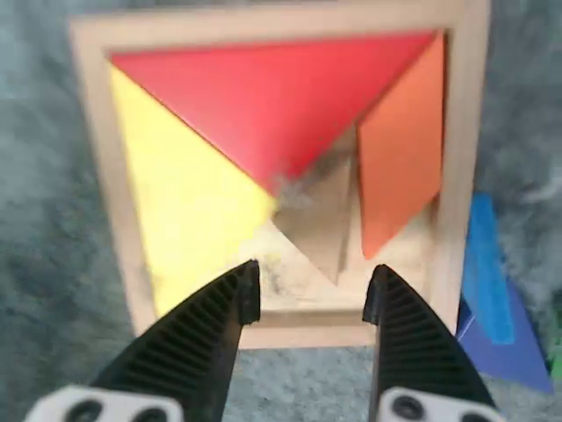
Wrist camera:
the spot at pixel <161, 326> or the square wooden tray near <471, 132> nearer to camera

The spot at pixel <161, 326>.

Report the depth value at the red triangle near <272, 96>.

12.5 cm.

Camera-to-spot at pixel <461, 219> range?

13.4 cm.

